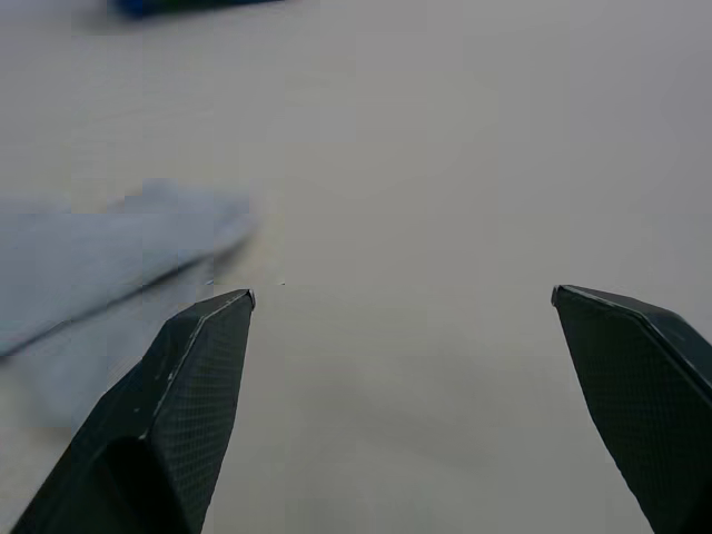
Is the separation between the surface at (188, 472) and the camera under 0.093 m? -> yes
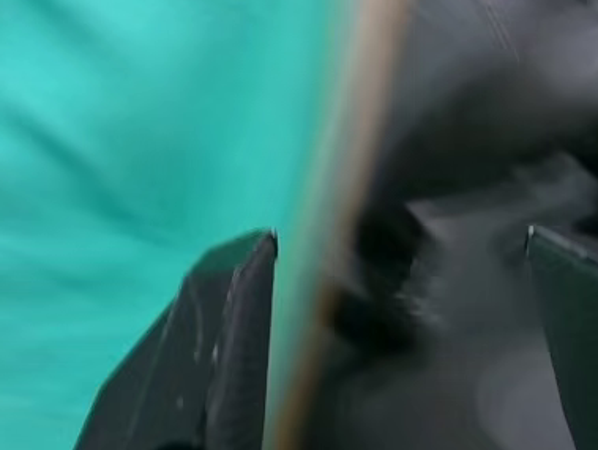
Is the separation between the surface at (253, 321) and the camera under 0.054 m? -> no
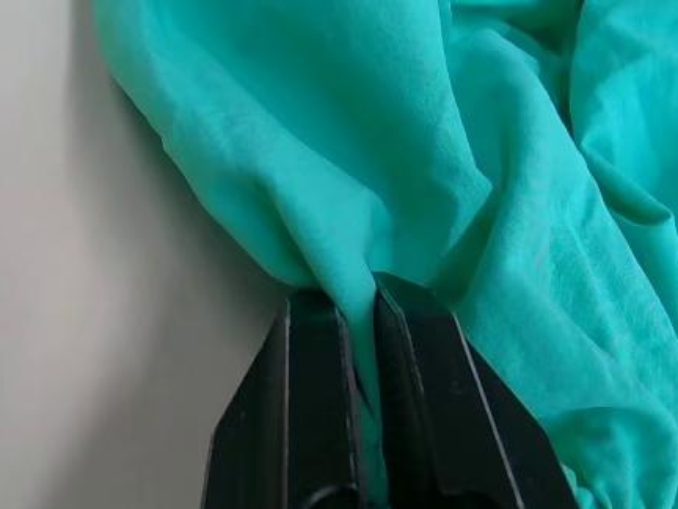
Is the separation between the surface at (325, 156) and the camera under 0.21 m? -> yes
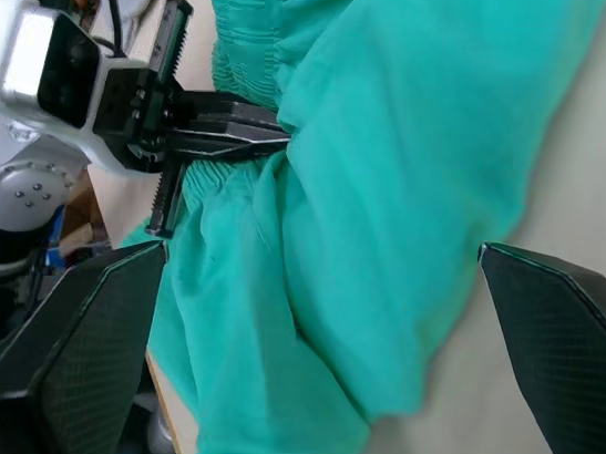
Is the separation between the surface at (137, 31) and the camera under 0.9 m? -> yes
